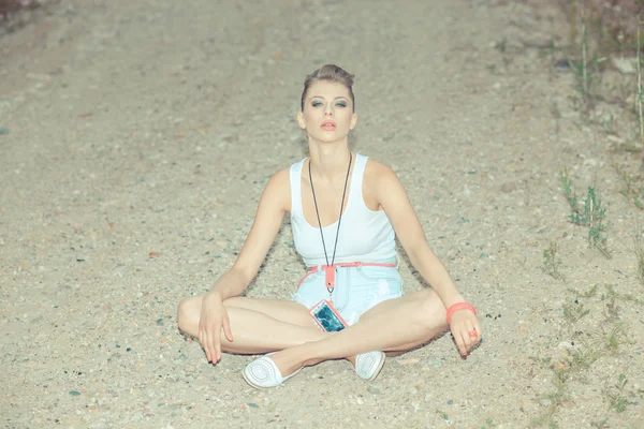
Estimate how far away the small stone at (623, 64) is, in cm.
703.5
